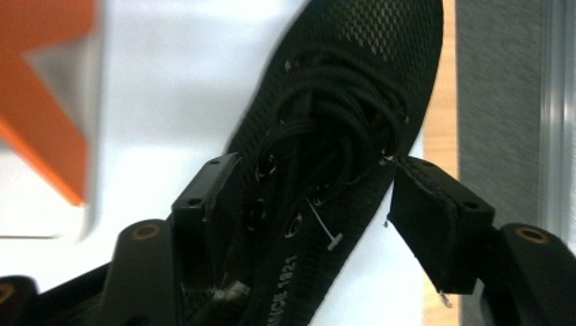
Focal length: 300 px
Prompt: Which of the point at 52,50 and the point at 27,86 is the camera farther from?
Response: the point at 52,50

Prompt: How far apart are the shoe at 367,61 and the point at 155,167 in real space, point to point? I need it in mm.
Response: 147 millimeters

Prompt: Check if the point at 527,90 is closer to camera than the shoe at 367,61. True or false?
Response: false

Prompt: Find the distance between the point at 44,188 and the point at 503,15. I need it in mm.
Response: 1240 millimeters

Prompt: Roughly how much farther back than the point at 155,167 is the point at 503,15? I need it in mm.
Response: 751 millimeters

Prompt: How distant is the point at 52,50 from the point at 527,90? I need it in mm.
Response: 1218 millimeters

